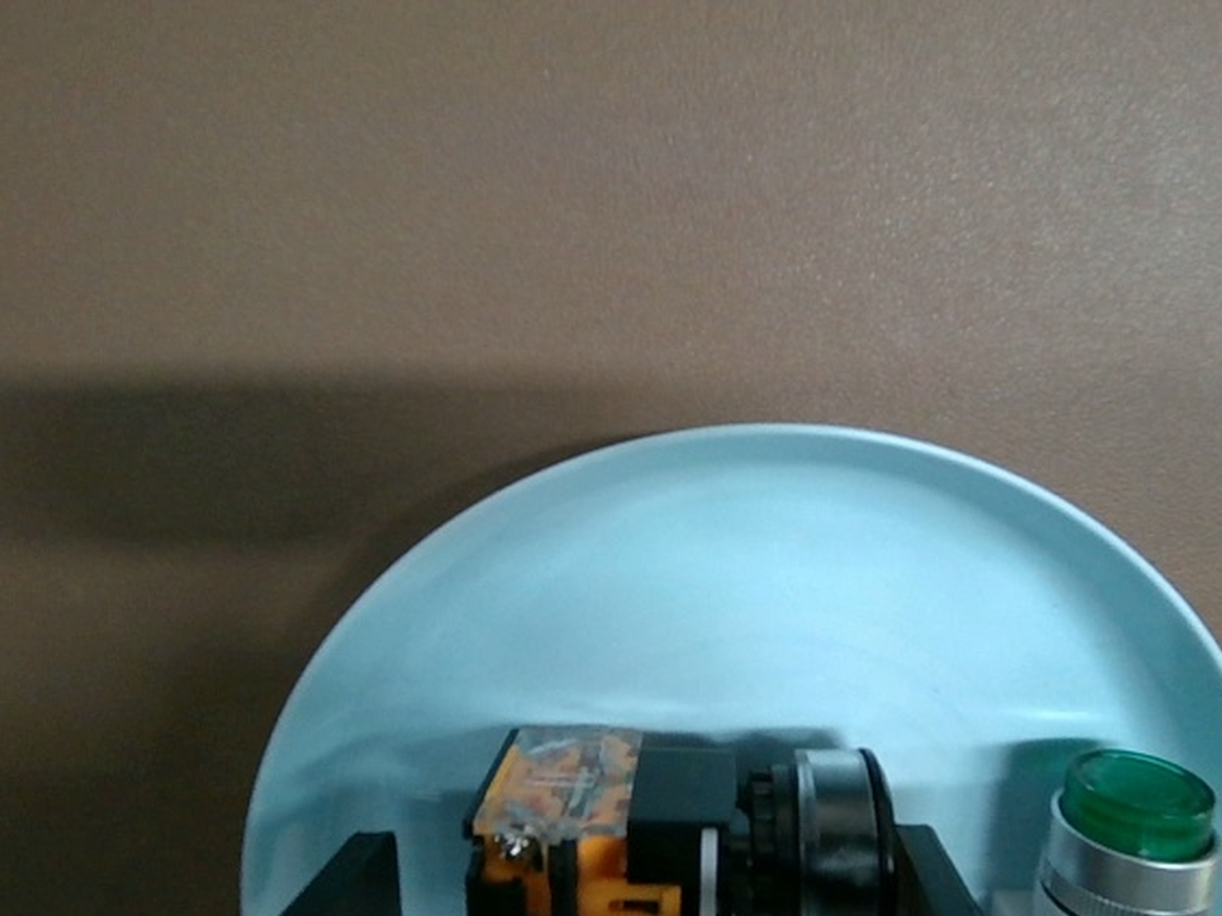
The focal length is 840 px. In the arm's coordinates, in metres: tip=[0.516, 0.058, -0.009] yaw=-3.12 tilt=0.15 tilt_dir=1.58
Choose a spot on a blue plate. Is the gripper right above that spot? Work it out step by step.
Blue plate: pixel (717, 543)
Where the gripper would land: (649, 847)
Error right in the image ~ 0.014 m
Error up in the image ~ 0.062 m
Image right, in the arm's axes = (cos(yaw), sin(yaw)) = (cos(-3.12), sin(-3.12)) = (-1.000, -0.022)
Image up, in the arm's axes = (-sin(yaw), cos(yaw)) = (0.022, -1.000)
Move = error right * image right + error up * image up = 0.014 * (-1.000, -0.022) + 0.062 * (0.022, -1.000) = (-0.013, -0.062) m
Goal = tip + move = (0.516, 0.058) + (-0.013, -0.062) = (0.503, -0.004) m
Length of the move = sqrt((-0.013)**2 + (-0.062)**2) = 0.063 m
Lined up (within 0.02 m)? 0.063 >= 0.02, so no
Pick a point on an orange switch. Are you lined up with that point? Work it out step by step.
Orange switch: pixel (671, 869)
Where the gripper would land: (649, 847)
Error right in the image ~ 0.006 m
Error up in the image ~ 0.020 m (measured parallel to the ground, though from here the point appears below the landing spot)
Image right, in the arm's axes = (cos(yaw), sin(yaw)) = (cos(-3.12), sin(-3.12)) = (-1.000, -0.022)
Image up, in the arm's axes = (-sin(yaw), cos(yaw)) = (0.022, -1.000)
Move = error right * image right + error up * image up = 0.006 * (-1.000, -0.022) + 0.020 * (0.022, -1.000) = (-0.006, -0.020) m
Goal = tip + move = (0.516, 0.058) + (-0.006, -0.020) = (0.510, 0.038) m
Length of the move = sqrt((-0.006)**2 + (-0.020)**2) = 0.021 m
Lined up (within 0.02 m)? 0.021 >= 0.02, so no
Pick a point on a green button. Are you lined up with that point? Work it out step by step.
Green button: pixel (1127, 856)
Where the gripper would land: (649, 847)
Error right in the image ~ 0.081 m
Error up in the image ~ 0.012 m
Image right, in the arm's axes = (cos(yaw), sin(yaw)) = (cos(-3.12), sin(-3.12)) = (-1.000, -0.022)
Image up, in the arm's axes = (-sin(yaw), cos(yaw)) = (0.022, -1.000)
Move = error right * image right + error up * image up = 0.081 * (-1.000, -0.022) + 0.012 * (0.022, -1.000) = (-0.081, -0.014) m
Goal = tip + move = (0.516, 0.058) + (-0.081, -0.014) = (0.435, 0.044) m
Length of the move = sqrt((-0.081)**2 + (-0.014)**2) = 0.082 m
Lined up (within 0.02 m)? 0.082 >= 0.02, so no
